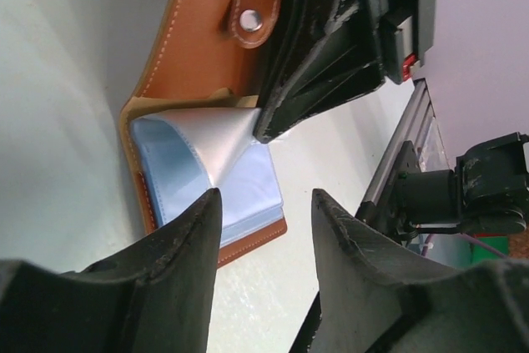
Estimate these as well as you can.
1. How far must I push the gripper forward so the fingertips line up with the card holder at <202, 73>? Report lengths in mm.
58 millimetres ahead.
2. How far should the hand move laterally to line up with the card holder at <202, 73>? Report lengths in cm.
Roughly 3.1 centimetres left.
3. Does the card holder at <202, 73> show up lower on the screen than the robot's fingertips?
No.
